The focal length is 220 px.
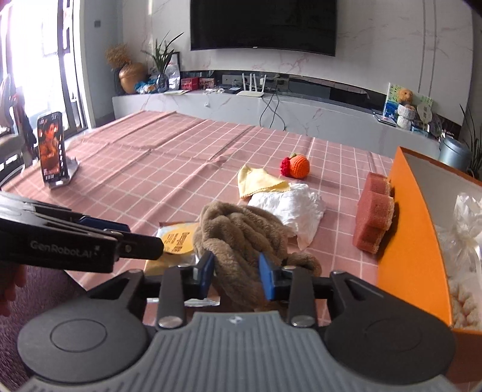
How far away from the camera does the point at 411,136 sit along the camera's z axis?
1148 mm

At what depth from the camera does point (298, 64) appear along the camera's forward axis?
4.801 feet

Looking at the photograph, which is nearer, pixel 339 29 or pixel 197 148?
pixel 197 148

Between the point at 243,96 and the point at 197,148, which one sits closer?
the point at 197,148

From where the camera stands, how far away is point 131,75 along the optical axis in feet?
6.225

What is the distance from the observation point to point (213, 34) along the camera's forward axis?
148.2 cm

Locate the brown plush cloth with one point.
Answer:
[241, 232]

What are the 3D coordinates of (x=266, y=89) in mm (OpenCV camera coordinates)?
(226, -907, 1641)

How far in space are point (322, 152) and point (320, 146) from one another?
3.8cm

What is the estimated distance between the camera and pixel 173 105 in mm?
1843

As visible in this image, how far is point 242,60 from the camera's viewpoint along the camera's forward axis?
162.8 cm

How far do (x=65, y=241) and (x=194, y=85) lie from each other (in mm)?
2135

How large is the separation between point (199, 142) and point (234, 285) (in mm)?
471

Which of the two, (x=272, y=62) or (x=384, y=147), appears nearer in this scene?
(x=384, y=147)

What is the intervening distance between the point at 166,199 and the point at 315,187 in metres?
0.256

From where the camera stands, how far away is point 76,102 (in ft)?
6.491

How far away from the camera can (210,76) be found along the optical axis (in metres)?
1.830

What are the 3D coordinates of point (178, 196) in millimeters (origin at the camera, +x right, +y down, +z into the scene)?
(-97, -11, 358)
